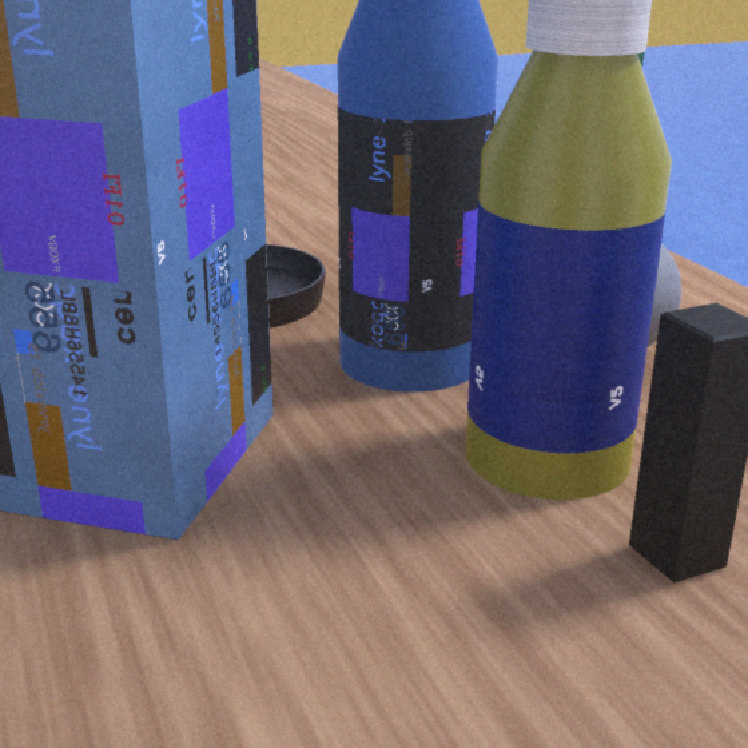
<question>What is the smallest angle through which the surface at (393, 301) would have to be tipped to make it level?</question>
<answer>90°</answer>
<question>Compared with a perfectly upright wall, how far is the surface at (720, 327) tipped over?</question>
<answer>90°</answer>
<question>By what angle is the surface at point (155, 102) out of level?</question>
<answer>90°</answer>
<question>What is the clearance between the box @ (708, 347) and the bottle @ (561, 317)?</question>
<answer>0.024 m</answer>
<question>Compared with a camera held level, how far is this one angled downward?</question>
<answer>25°</answer>
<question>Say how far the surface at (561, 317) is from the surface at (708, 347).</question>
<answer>0.047 m</answer>
